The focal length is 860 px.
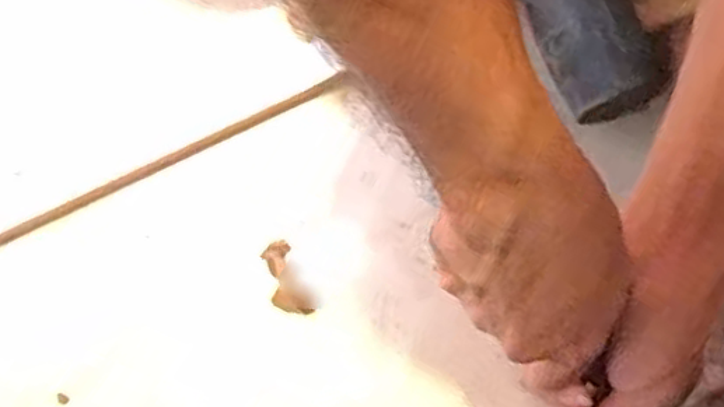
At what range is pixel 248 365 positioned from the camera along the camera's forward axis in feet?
1.930

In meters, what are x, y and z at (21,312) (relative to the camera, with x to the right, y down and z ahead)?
(-0.234, 0.075, 0.613)

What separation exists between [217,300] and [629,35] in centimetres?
32.7

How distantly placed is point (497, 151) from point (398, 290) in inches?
12.01

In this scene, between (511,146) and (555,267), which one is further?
(555,267)

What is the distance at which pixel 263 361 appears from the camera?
0.587 m

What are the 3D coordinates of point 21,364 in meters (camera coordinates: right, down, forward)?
(-0.232, 0.110, 0.608)

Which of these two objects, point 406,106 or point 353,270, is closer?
point 406,106

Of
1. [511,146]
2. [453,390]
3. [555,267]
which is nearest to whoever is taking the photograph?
[511,146]

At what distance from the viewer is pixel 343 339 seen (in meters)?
0.585

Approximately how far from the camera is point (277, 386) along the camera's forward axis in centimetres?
58.3

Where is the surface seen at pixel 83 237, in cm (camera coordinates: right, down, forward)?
(-19.3, 2.3, 61.5)

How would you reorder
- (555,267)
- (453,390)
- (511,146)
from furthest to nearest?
1. (453,390)
2. (555,267)
3. (511,146)

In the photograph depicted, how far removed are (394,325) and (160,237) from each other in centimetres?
17.4

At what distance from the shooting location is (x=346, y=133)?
60.6cm

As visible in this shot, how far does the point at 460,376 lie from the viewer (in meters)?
0.567

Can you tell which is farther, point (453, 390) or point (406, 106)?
point (453, 390)

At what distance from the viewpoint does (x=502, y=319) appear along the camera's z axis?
37.6cm

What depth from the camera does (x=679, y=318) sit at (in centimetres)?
39.4

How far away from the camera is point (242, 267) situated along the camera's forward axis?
0.600 metres

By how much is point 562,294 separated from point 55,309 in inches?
15.55

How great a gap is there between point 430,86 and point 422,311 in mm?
323

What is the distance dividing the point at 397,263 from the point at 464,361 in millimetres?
81
